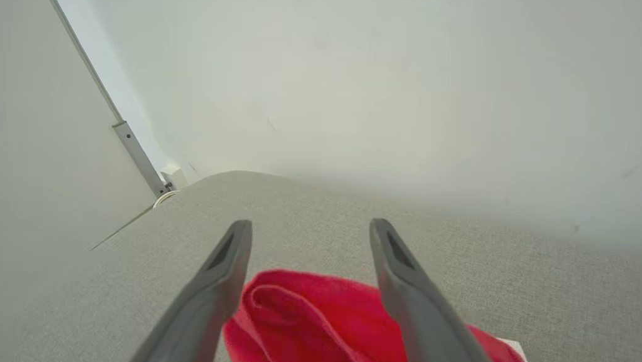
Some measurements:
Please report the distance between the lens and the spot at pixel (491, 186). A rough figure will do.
43 centimetres.

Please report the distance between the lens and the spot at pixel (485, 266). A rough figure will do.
23 centimetres.

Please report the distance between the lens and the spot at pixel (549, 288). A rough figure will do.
20 centimetres.

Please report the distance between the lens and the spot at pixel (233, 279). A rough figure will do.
8 centimetres.

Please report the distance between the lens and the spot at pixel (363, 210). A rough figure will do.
32 centimetres.

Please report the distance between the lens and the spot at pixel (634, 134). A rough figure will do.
31 centimetres.

